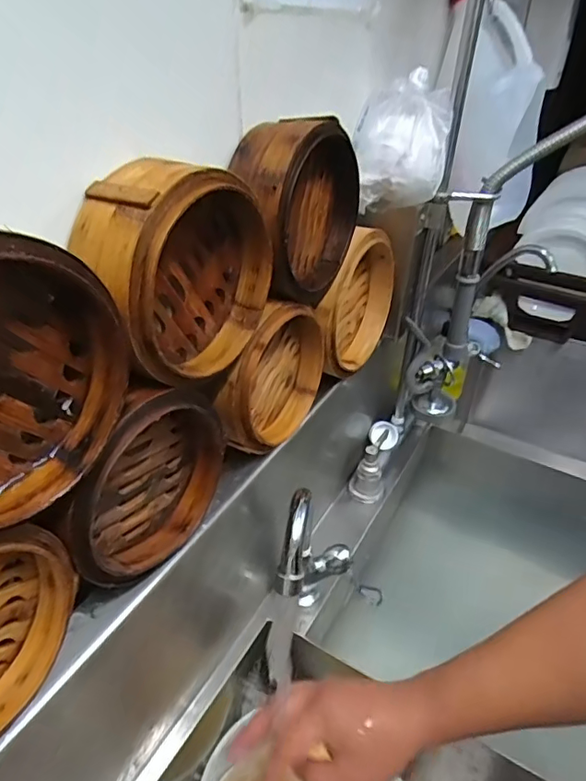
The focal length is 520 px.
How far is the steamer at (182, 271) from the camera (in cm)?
36.3
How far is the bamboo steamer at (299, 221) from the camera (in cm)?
45.9
